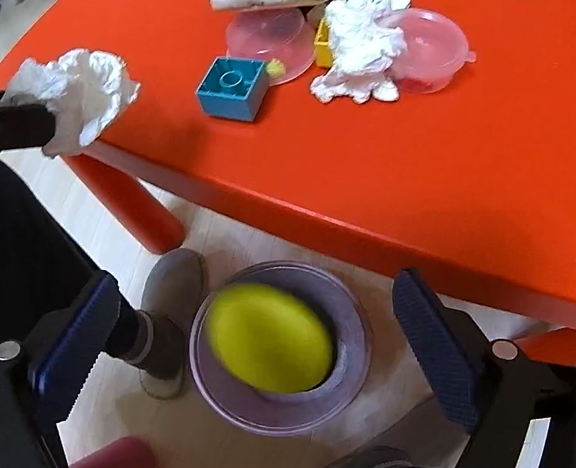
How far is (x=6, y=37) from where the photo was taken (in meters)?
1.243

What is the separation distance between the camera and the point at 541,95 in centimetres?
18.7

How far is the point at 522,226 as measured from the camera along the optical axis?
161 millimetres

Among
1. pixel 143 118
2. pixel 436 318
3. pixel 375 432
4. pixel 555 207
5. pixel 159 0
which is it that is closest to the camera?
pixel 436 318

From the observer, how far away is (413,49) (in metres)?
0.195

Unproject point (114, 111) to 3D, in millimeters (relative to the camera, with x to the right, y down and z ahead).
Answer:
(-69, -48, 131)

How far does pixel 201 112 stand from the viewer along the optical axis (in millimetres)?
214

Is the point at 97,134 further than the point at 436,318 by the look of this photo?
Yes

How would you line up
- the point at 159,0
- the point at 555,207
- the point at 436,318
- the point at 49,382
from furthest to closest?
the point at 159,0
the point at 555,207
the point at 436,318
the point at 49,382

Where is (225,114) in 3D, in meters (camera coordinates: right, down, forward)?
(-0.035, -0.067, 0.201)

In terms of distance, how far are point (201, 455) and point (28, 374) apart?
0.605 metres

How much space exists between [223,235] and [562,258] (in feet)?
1.975

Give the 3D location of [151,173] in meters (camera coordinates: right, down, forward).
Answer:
(-0.086, -0.037, 0.221)

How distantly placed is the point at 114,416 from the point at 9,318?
18.10 inches

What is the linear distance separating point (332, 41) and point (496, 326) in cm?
58.7

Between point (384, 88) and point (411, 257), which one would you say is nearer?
point (411, 257)

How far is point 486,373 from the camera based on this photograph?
0.240ft

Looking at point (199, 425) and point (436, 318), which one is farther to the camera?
point (199, 425)

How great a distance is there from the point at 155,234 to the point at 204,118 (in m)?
0.475

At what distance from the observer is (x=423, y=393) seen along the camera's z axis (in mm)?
550

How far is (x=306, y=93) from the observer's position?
0.684ft

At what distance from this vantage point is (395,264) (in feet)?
0.604

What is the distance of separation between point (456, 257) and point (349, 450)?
0.504 meters
